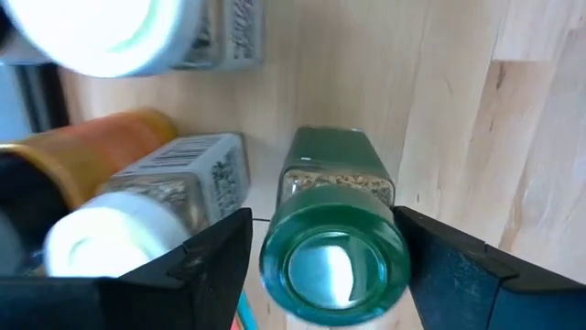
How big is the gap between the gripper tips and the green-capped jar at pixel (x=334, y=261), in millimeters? 27
